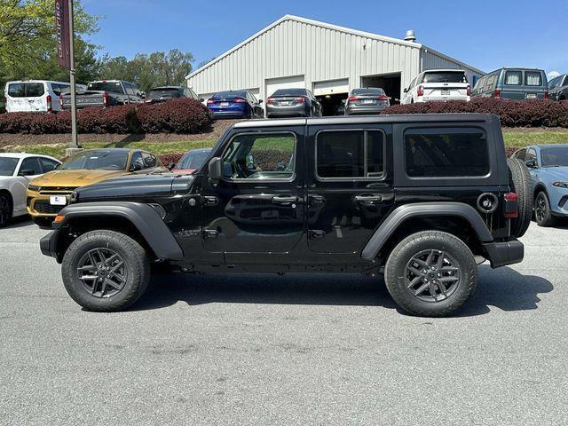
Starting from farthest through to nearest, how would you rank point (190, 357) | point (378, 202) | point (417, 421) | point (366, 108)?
1. point (366, 108)
2. point (378, 202)
3. point (190, 357)
4. point (417, 421)

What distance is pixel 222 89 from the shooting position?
3412cm

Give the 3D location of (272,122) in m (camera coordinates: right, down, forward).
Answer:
(-0.12, -0.92, 4.79)

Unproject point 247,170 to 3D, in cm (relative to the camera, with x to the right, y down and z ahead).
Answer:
(-38, -44, 493)

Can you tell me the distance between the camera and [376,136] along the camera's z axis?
15.3ft

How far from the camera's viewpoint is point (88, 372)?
3.58m

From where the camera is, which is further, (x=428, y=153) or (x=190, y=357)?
(x=428, y=153)

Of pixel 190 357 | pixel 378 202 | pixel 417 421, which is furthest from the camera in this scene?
pixel 378 202

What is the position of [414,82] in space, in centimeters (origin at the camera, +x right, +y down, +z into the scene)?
(553, -553, 2012)

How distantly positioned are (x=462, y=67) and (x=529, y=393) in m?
36.7

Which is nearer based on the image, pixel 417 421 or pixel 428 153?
pixel 417 421

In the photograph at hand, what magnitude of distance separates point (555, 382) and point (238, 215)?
3.00 meters

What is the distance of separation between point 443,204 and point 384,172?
0.63 meters

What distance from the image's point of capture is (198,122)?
18.8 m

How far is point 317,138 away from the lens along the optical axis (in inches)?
185

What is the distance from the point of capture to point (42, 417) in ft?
9.75

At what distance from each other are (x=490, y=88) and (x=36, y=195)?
1793 centimetres

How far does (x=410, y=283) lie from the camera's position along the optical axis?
15.2ft

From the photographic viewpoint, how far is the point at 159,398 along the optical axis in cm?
321

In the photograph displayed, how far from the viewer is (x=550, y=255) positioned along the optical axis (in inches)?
288

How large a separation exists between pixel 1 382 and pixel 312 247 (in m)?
2.82

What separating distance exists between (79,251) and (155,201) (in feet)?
3.07
